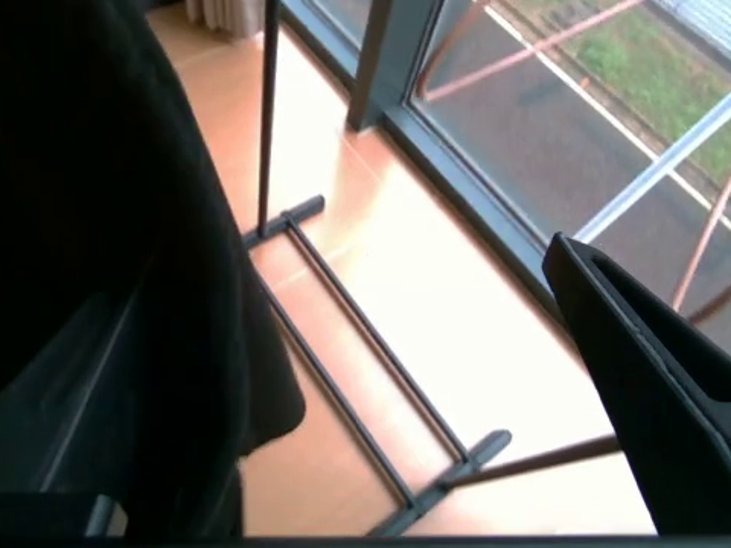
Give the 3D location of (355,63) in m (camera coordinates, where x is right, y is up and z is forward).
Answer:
(-0.031, 0.646, 1.506)

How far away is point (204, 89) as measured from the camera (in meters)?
1.487

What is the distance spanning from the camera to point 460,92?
4.309 feet

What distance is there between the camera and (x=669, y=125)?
0.938m

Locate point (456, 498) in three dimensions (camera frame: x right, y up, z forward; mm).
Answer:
(195, -485, 1079)

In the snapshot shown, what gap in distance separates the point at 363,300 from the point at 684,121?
0.746 metres

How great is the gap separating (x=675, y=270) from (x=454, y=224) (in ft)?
1.681

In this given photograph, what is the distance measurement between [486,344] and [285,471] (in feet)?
1.831

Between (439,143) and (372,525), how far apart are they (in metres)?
0.981

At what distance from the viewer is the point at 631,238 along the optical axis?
111.8 cm

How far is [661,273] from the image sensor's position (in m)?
1.098

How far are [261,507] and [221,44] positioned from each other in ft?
4.531

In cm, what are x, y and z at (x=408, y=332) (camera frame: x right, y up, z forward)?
(10.5, -14.3, 122.4)

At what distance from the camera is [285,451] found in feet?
3.544

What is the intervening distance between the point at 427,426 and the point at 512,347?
0.289 m

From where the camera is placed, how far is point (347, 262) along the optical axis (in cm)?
128.7

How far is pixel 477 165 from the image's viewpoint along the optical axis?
1371 mm

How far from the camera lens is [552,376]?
47.49 inches
